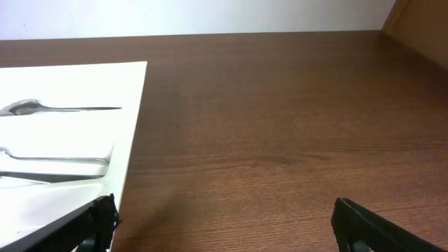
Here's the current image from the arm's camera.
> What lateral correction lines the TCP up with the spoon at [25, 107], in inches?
11.9 in left.
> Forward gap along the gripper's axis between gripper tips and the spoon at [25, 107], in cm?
24.9 cm.
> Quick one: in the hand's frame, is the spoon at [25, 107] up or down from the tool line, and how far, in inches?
1.8 in down.
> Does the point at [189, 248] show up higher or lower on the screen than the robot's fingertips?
Lower.
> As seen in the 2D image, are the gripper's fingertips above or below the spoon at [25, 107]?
Below.
